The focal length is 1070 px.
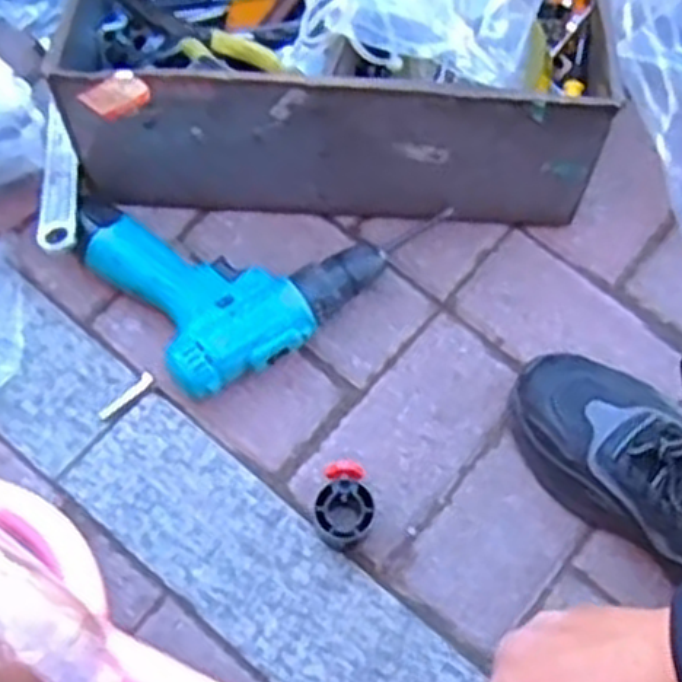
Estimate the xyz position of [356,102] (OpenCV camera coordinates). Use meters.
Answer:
(0.011, -0.166, 0.744)

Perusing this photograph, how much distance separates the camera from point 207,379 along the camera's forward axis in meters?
0.791

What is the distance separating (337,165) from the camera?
0.806 metres

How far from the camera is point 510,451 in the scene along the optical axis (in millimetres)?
824

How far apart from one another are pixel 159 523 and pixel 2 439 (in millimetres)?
134

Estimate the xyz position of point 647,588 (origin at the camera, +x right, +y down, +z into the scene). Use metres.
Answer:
(0.225, 0.181, 0.784)

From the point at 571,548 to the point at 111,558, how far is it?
13.17 inches

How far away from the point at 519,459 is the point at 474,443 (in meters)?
0.036

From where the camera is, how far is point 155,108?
0.753m

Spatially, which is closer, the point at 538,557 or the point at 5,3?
the point at 538,557

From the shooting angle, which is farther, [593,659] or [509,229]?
[509,229]

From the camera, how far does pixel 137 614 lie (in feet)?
2.515

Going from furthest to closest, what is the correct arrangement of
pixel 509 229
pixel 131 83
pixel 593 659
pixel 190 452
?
pixel 509 229 > pixel 190 452 > pixel 131 83 > pixel 593 659

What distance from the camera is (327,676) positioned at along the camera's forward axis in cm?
75.6

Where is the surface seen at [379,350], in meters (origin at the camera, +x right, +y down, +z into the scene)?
(0.031, 0.007, 0.849)

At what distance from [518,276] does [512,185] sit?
0.086 m

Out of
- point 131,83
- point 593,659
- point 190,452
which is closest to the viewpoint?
point 593,659

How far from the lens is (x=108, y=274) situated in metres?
0.824

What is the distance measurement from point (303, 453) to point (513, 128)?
288 mm

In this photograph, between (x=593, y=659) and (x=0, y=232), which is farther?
(x=0, y=232)

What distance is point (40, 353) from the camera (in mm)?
836

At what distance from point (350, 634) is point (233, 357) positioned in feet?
0.705

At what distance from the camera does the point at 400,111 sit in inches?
29.54
